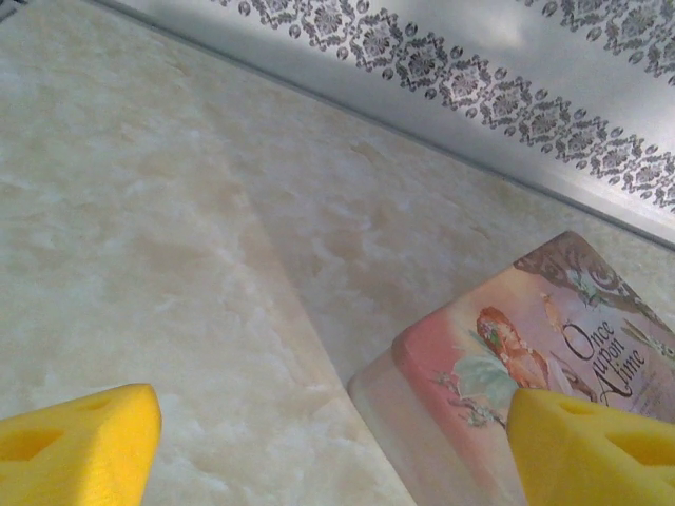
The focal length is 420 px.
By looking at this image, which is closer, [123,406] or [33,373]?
[123,406]

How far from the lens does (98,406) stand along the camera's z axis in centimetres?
7.9

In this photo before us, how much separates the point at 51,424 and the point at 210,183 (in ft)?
1.004

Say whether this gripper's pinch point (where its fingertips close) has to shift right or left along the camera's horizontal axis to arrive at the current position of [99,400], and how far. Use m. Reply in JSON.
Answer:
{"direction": "left", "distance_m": 0.047}

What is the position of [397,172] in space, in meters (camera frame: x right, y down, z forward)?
(0.075, -0.095, 0.467)

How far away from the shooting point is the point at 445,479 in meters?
0.238

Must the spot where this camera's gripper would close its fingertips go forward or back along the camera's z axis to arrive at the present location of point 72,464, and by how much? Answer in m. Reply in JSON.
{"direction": "back", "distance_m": 0.030}

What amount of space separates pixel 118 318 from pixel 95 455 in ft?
0.718

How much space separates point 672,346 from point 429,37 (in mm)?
383

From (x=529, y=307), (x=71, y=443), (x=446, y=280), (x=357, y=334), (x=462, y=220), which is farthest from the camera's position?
(x=462, y=220)

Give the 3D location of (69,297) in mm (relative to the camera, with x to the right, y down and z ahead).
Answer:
(-167, 26, 262)

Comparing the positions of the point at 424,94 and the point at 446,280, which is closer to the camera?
the point at 446,280

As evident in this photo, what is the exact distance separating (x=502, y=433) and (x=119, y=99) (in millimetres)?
401

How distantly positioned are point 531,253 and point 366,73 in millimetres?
303

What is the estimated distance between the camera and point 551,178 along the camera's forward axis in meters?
0.586

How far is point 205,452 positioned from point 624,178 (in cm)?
63.1

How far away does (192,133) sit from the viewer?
38.4 cm

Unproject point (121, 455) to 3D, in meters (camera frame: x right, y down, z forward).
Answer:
(-0.040, 0.038, 0.079)

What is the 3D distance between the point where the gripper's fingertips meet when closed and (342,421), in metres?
0.205

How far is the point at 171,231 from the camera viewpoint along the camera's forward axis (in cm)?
31.7

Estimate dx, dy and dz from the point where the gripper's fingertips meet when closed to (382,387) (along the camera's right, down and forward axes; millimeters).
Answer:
(32, 48, 165)

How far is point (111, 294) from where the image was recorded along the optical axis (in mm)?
273

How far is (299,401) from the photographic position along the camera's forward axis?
0.280 metres

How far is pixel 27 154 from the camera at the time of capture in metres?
0.308

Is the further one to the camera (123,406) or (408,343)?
(408,343)

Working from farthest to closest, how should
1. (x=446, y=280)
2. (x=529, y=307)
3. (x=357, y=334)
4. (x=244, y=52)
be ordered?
(x=244, y=52), (x=446, y=280), (x=357, y=334), (x=529, y=307)

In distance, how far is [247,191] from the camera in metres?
0.369
